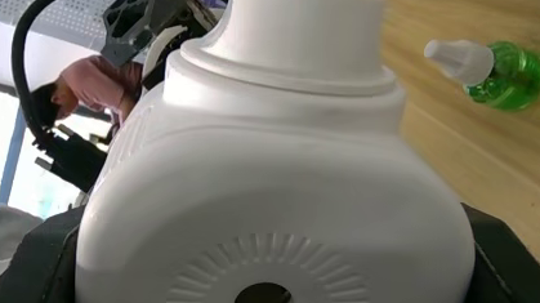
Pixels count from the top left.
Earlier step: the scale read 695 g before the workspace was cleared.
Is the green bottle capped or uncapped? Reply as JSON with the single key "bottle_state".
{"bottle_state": "capped"}
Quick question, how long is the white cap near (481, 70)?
Approximately 4.0cm.
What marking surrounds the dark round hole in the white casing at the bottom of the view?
Short raised ridges fan out around it in an arc, like sun rays.
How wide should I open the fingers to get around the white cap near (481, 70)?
Best guess: 2.4cm.
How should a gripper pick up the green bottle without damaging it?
Grip it around its body with gentle, even pressure so the plastic-looking sides aren't crushed.
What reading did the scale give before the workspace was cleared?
695 g
